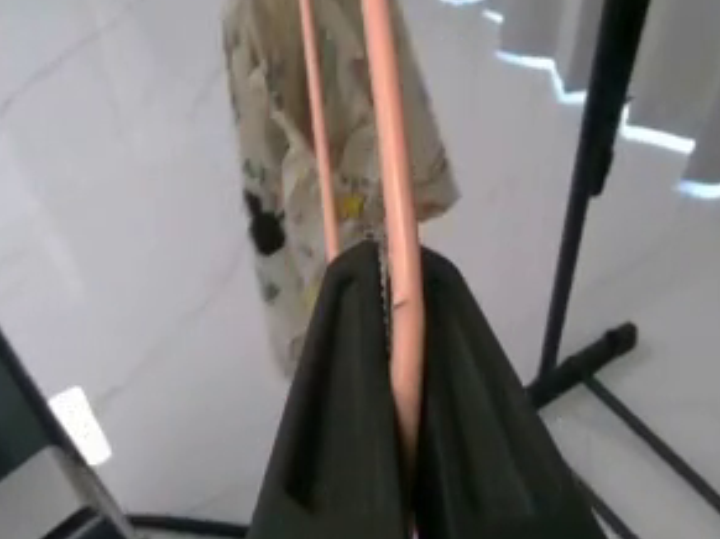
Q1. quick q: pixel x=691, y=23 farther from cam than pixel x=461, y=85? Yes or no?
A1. No.

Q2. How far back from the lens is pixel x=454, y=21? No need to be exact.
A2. 195 cm.

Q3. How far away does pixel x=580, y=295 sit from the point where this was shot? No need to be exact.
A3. 143 cm.

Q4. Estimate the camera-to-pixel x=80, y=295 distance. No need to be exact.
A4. 148 cm.

